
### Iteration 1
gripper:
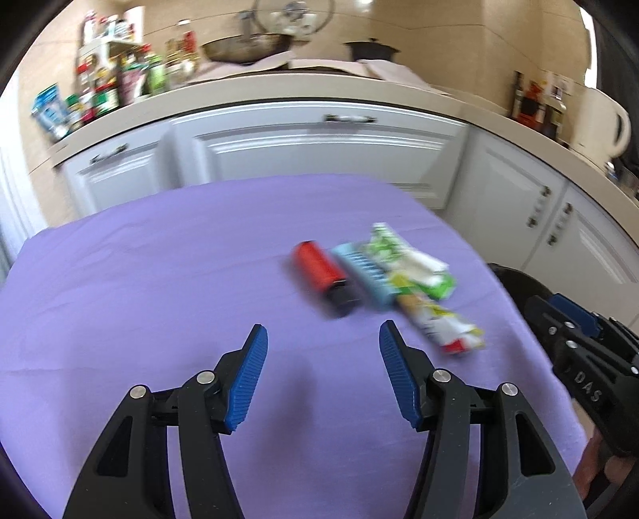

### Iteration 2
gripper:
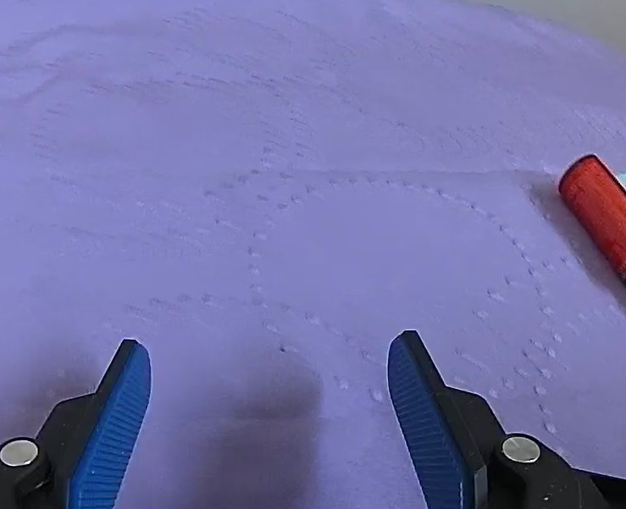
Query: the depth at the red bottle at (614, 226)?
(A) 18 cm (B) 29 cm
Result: (A) 18 cm
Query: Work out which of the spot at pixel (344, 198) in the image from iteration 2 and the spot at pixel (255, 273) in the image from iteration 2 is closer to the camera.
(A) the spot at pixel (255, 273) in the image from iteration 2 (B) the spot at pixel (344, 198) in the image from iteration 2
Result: (A) the spot at pixel (255, 273) in the image from iteration 2
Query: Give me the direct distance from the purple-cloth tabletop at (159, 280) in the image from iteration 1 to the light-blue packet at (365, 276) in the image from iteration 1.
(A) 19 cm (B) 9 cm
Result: (A) 19 cm
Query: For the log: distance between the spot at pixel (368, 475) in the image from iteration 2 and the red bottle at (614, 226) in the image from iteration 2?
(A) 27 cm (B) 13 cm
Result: (B) 13 cm
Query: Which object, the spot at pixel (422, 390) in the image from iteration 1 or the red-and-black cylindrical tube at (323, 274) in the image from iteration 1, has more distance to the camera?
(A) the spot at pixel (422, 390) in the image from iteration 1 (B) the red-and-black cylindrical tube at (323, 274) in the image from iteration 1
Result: (B) the red-and-black cylindrical tube at (323, 274) in the image from iteration 1
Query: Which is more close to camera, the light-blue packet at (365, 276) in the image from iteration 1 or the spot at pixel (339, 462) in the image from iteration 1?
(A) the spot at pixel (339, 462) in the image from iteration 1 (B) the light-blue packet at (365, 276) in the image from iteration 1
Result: (A) the spot at pixel (339, 462) in the image from iteration 1
